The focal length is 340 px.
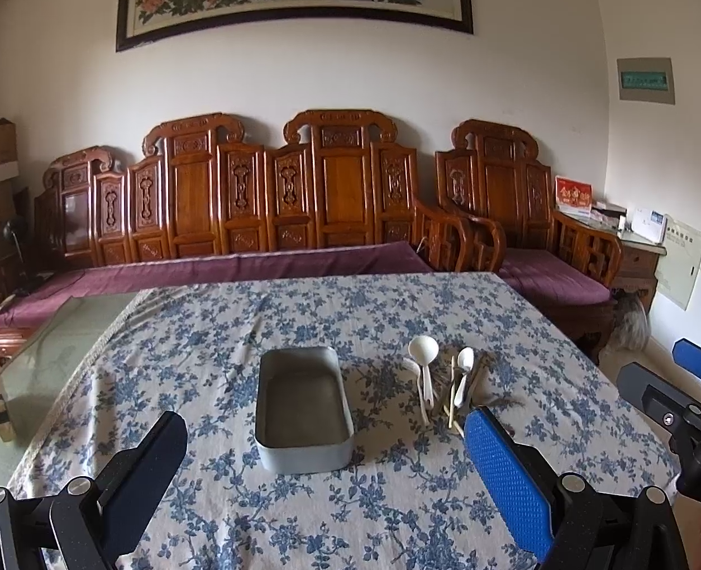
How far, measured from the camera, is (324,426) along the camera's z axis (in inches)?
17.87

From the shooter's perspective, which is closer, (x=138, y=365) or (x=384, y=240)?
(x=138, y=365)

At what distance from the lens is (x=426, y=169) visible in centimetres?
161.0

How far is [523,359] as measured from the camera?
23.90 inches

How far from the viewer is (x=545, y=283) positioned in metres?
1.158

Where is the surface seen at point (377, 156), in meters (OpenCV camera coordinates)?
(0.129, -0.593, 1.510)

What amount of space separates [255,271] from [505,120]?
1477 mm

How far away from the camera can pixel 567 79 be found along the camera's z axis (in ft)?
4.817

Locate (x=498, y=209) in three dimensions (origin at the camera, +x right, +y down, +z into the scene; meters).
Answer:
(0.756, -0.395, 1.615)

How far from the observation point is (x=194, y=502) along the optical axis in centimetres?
32.0

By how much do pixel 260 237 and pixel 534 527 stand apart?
1555 mm

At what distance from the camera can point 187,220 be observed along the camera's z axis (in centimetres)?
146.5

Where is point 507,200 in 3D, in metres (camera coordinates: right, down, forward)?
(0.811, -0.444, 1.611)

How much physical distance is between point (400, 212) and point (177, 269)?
1.026m

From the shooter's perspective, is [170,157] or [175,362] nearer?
[175,362]

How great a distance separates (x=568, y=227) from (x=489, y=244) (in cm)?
68.9

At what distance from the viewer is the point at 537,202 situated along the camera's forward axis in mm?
1626

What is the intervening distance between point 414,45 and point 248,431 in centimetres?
174.7

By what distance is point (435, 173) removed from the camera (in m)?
1.600

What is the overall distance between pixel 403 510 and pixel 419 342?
1.113ft

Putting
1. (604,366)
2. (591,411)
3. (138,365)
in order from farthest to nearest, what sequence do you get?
(604,366)
(138,365)
(591,411)

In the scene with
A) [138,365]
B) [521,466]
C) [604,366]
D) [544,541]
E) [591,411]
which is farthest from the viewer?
[604,366]
